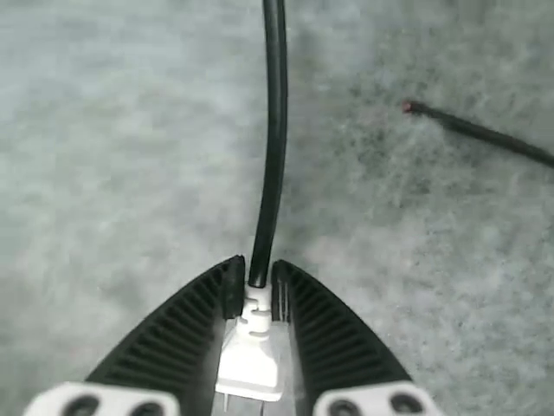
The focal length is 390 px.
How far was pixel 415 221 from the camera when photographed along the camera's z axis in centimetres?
13.5

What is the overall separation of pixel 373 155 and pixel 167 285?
90mm

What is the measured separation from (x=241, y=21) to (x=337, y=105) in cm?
3.7

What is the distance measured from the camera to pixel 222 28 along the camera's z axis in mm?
113

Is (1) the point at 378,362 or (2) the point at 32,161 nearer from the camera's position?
(1) the point at 378,362

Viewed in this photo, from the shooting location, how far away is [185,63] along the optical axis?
117 mm

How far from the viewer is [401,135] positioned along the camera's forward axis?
4.85 inches

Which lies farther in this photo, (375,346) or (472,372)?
(472,372)

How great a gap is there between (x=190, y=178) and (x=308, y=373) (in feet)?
0.247

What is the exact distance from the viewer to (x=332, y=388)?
0.264 feet

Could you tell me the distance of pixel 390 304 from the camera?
14.8 cm

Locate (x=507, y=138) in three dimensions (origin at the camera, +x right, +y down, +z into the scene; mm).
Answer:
(69, -22, 122)

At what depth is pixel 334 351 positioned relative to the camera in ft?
0.297

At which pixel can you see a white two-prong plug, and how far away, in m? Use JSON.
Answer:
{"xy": [250, 355], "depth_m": 0.129}

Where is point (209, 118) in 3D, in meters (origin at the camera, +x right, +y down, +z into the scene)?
(-0.024, -0.028, 0.123)

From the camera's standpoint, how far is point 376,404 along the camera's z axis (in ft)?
0.241

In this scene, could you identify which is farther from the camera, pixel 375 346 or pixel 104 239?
pixel 104 239

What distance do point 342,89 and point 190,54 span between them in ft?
0.153
